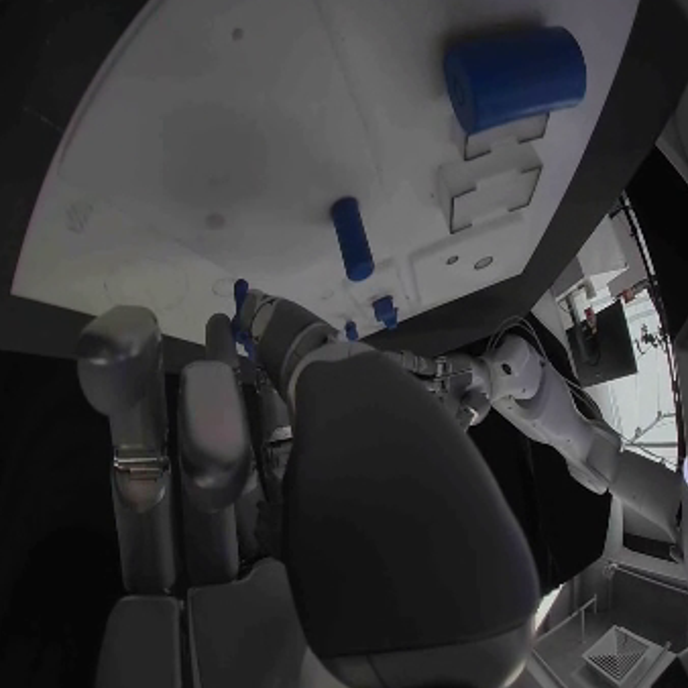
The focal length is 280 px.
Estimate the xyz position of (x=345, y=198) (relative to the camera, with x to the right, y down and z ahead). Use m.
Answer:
(0.001, -0.066, 0.149)

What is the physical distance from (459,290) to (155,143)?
0.350 meters

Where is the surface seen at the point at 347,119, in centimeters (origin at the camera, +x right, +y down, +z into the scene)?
(0.2, -7.9, 10.8)

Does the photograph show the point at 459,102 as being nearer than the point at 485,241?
Yes

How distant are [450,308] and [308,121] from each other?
37.3 cm

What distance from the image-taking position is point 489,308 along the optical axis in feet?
1.608

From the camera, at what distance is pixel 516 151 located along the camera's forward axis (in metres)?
0.138

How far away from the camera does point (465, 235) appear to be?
232mm

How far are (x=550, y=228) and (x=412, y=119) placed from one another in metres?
0.238

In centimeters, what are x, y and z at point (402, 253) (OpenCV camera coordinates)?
(5.2, -6.6, 24.4)

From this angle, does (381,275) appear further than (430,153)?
Yes

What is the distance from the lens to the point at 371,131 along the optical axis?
0.130 m

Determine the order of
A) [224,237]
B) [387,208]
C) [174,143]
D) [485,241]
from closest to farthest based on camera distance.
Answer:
[174,143] → [224,237] → [387,208] → [485,241]

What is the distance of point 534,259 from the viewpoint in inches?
12.93

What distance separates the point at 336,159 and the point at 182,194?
7.3 cm

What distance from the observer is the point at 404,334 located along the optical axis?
1.563ft

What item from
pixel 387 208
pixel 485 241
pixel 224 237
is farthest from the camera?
pixel 485 241

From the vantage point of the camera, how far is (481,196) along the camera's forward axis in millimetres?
165

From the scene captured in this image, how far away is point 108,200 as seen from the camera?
8.8cm

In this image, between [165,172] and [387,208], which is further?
[387,208]

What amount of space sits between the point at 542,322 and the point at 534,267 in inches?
58.71

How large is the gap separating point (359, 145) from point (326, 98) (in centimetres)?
2.9

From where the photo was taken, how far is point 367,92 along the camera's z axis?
110mm
